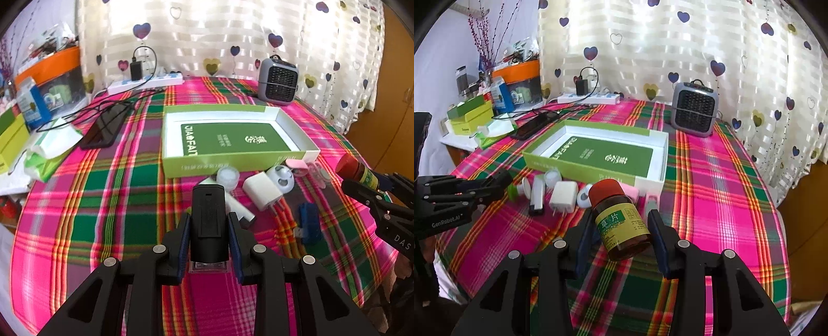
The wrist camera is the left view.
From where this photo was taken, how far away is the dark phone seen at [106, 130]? The camera sees the dark phone seen at [106, 130] at a depth of 10.5in.
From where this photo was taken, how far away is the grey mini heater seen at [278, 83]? The camera sees the grey mini heater seen at [278, 83] at a depth of 14.5in.
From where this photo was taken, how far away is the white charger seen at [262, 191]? The camera sees the white charger seen at [262, 191] at a depth of 7.0in.
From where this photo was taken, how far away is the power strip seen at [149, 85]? The camera sees the power strip seen at [149, 85] at a depth of 17.8in.
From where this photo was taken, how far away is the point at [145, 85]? The camera sees the point at [145, 85] at a depth of 17.7in.
